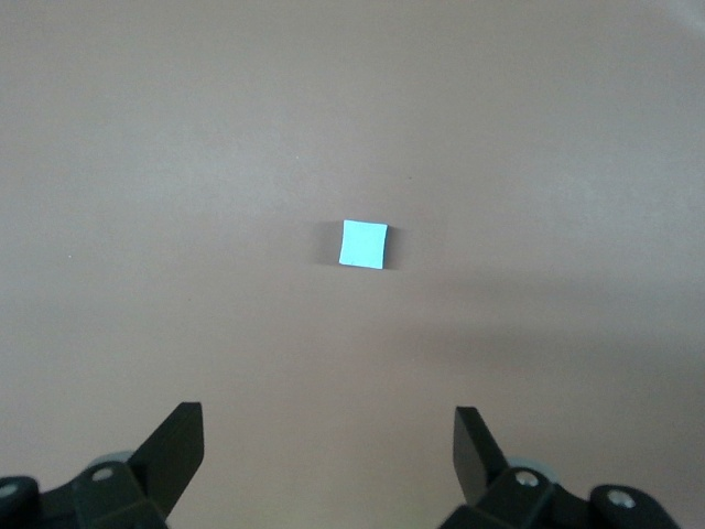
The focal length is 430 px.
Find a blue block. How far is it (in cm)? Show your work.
Location: (364, 237)
Endpoints: (360, 265), (365, 223)
Span in pixels = sqrt((365 - 360)^2 + (265 - 223)^2) = 42 px
Actual span: about 5.8 cm
Depth = focal length * actual span / span in pixels = 430 * 5.8 / 42 = 59.4 cm
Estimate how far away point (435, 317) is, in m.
0.640
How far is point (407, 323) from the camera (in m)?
0.642
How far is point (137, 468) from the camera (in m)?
0.114
